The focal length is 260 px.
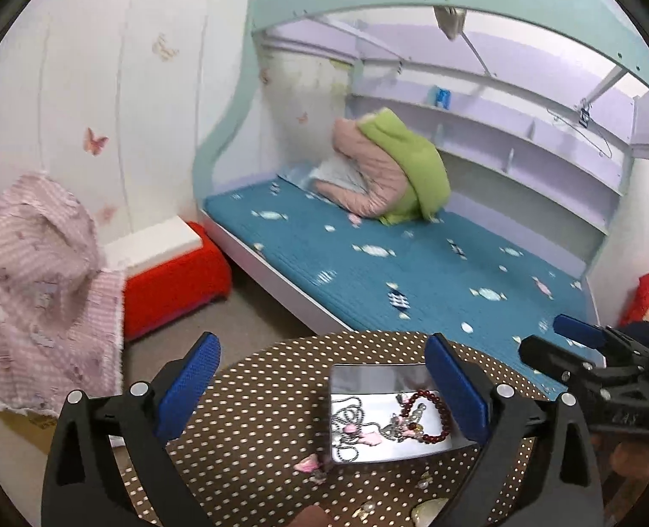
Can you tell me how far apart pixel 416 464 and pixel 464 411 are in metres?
0.203

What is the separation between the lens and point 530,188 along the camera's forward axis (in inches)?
40.84

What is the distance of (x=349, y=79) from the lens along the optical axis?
60.49 inches

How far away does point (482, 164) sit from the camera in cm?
118.2

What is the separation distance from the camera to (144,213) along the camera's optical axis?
104.8 centimetres

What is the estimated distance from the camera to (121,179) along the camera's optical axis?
87.2 centimetres

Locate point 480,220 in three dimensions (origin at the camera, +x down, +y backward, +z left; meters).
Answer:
(-0.262, -1.396, -0.968)

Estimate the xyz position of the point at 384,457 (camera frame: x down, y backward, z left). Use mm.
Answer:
(193, -202, -60)

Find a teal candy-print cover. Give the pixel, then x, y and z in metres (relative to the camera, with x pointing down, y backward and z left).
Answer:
(407, 269), at (0.023, -0.959, -0.317)

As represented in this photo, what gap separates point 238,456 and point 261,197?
129.0cm

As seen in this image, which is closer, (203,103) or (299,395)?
(299,395)

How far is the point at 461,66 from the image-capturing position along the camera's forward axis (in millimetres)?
1046

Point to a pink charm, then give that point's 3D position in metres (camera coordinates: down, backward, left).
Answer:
[307, 462], at (0.186, -0.191, 0.015)

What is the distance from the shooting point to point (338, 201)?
1324 mm

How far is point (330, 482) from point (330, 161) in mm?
1383

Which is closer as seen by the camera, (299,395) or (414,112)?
(299,395)

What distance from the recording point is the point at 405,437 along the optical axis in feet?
0.717

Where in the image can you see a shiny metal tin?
(433, 452)

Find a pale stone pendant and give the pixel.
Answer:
[427,511]

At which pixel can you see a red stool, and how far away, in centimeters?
[173,282], 97.8 centimeters

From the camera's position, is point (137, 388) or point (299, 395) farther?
point (299, 395)

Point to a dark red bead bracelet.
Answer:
[444, 414]

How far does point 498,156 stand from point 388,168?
700 mm
